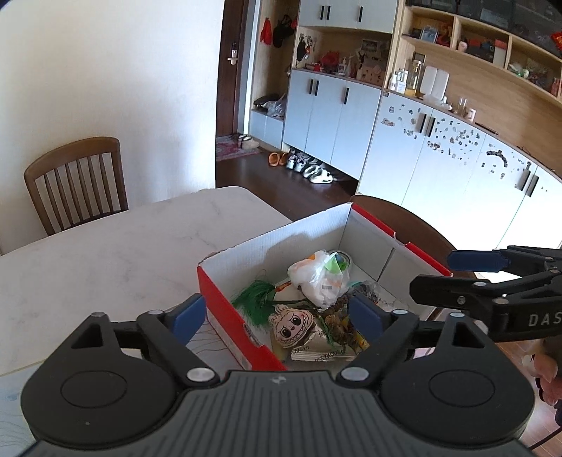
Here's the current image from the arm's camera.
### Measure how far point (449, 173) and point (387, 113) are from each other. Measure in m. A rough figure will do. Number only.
0.6

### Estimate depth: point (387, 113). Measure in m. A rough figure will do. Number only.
1.7

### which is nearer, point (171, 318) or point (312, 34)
point (171, 318)

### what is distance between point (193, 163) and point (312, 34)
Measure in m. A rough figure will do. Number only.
1.9

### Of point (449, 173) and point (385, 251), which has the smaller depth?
point (385, 251)

